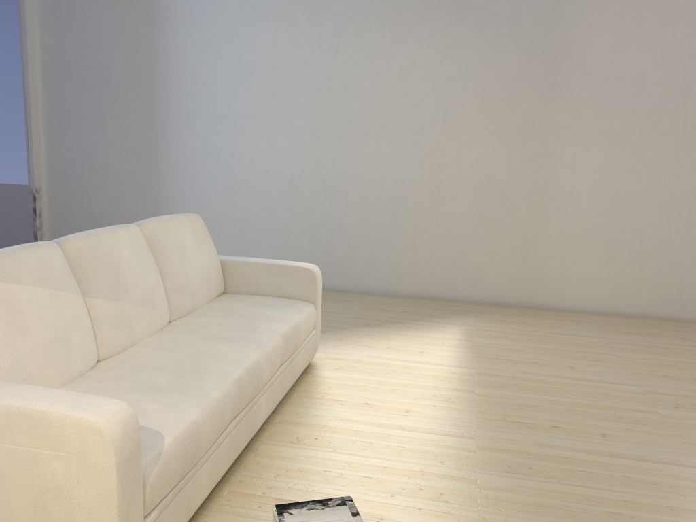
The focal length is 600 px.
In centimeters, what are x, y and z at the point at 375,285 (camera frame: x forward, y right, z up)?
(525, 24, -21)

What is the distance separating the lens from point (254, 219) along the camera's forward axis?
211 inches

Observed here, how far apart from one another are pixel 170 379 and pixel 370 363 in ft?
5.10

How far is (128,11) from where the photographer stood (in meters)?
5.26

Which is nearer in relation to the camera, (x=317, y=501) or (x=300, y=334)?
(x=317, y=501)

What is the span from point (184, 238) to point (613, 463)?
2.28 m

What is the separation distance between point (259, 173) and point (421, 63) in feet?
5.41

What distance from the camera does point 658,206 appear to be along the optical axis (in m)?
4.69

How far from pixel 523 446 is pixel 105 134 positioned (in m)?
4.59

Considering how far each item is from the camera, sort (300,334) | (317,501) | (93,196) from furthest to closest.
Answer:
(93,196) > (300,334) > (317,501)

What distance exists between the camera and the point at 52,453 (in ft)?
5.00

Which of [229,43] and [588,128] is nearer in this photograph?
[588,128]

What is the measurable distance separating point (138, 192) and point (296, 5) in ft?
7.17

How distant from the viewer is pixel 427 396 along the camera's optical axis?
311 centimetres

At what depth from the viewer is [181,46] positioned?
523 centimetres

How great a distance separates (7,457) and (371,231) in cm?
386

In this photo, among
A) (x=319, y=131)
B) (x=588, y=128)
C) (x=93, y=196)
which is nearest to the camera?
(x=588, y=128)

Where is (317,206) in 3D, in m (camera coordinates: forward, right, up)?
(5.23, -0.27, 0.47)

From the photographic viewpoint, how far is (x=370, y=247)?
17.1 feet

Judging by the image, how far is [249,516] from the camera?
2.04 metres

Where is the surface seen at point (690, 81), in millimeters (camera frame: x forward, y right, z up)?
(4501, 2560, 1337)

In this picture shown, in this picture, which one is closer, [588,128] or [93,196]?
[588,128]

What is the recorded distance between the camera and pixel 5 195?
208 inches
